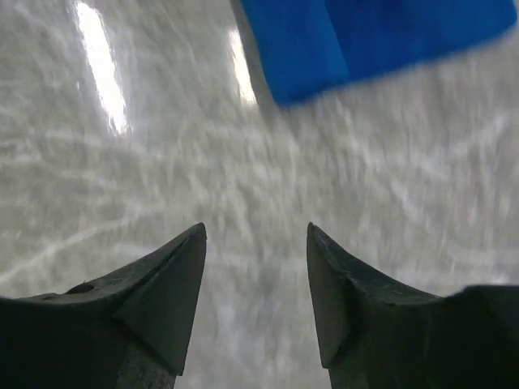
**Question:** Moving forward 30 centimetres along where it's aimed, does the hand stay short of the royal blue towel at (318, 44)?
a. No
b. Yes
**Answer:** a. No

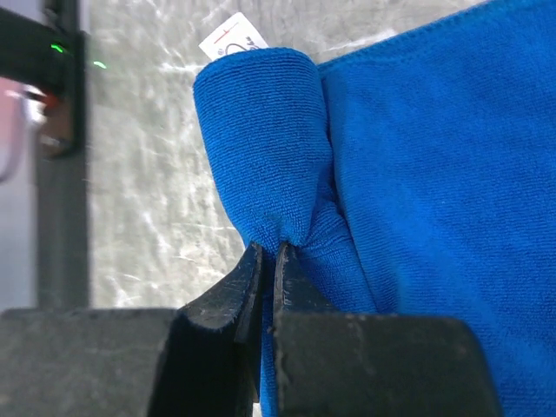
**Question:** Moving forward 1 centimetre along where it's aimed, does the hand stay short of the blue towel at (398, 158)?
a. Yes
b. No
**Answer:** a. Yes

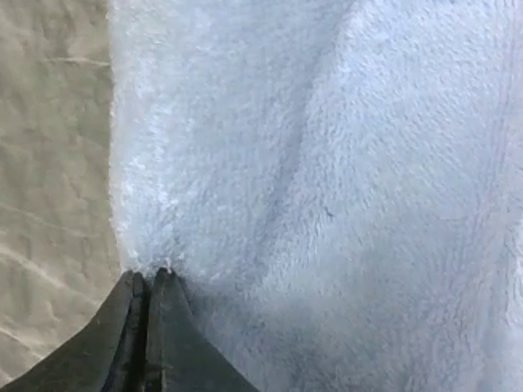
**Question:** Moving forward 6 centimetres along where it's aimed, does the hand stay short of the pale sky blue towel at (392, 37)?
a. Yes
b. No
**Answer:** b. No

